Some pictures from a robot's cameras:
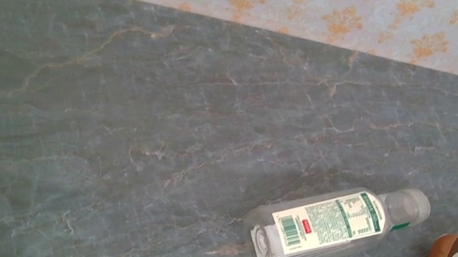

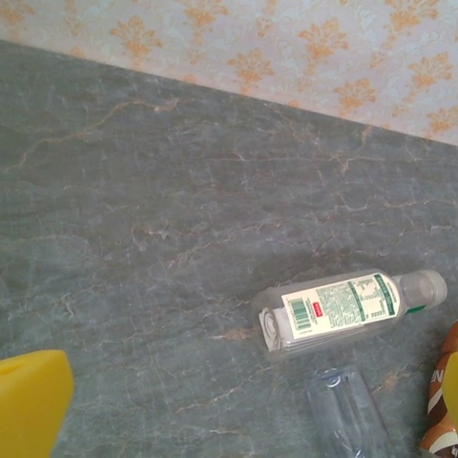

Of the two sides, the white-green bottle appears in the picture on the right.
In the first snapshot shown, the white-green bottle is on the right.
